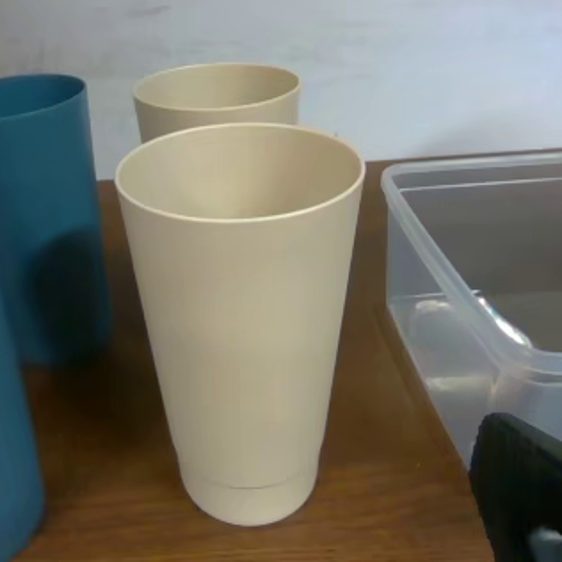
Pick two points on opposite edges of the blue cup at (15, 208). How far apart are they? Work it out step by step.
Actual size: about 17.8 cm
Edges: (1, 79), (33, 362)
Size in the image = sqrt((33 - 1)^2 + (362 - 79)^2) = 285 px
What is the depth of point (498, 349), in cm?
23.0
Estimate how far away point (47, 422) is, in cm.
33.3
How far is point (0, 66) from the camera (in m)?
0.569
